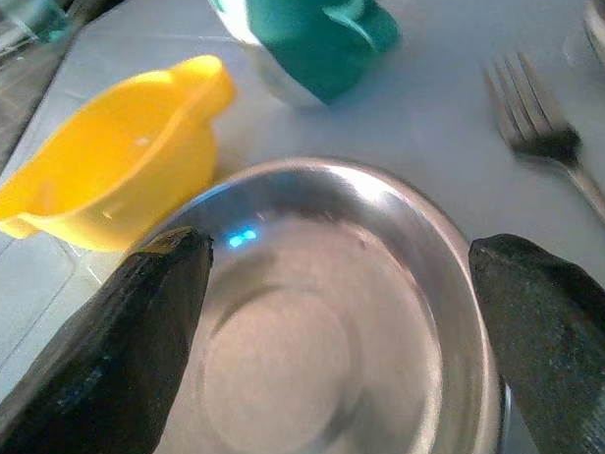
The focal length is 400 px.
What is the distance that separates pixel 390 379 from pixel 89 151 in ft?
0.744

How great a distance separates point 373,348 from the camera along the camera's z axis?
0.144 meters

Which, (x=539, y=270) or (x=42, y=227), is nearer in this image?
(x=539, y=270)

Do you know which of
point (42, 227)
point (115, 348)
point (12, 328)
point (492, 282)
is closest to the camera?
point (115, 348)

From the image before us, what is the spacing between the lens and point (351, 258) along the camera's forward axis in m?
0.166

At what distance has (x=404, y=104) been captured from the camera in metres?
0.217

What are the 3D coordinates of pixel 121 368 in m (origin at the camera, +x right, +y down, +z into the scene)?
(-0.027, 0.021, 0.059)

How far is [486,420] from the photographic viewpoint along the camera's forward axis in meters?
0.098

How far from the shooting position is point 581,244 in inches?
5.57

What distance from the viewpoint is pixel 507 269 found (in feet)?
0.268

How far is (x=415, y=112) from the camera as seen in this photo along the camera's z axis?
210mm

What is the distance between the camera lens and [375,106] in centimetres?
22.5

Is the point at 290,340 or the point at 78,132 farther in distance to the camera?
the point at 78,132

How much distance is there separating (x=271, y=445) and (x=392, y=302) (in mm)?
67

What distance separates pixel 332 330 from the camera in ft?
0.507

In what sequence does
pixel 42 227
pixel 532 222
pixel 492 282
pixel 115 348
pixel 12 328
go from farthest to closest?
pixel 12 328, pixel 42 227, pixel 532 222, pixel 492 282, pixel 115 348

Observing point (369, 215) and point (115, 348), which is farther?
point (369, 215)

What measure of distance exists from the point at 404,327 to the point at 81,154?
0.731ft

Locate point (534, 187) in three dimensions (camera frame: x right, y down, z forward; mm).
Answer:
(93, -16, 160)

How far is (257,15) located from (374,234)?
11.6 centimetres

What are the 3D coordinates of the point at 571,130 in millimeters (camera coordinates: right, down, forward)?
(112, -40, 166)

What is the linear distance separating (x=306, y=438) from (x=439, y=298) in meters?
0.067

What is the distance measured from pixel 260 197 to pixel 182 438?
107 millimetres
